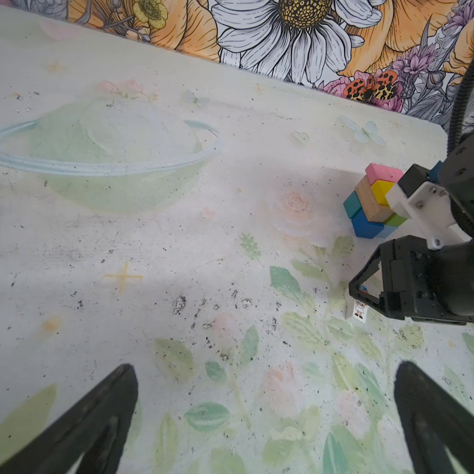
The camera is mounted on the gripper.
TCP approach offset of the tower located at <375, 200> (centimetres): 28.9
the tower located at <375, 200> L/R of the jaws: right
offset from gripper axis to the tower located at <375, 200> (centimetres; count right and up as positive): 15.5, -4.8
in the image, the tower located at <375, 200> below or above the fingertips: above
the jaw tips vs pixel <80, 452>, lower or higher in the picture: higher
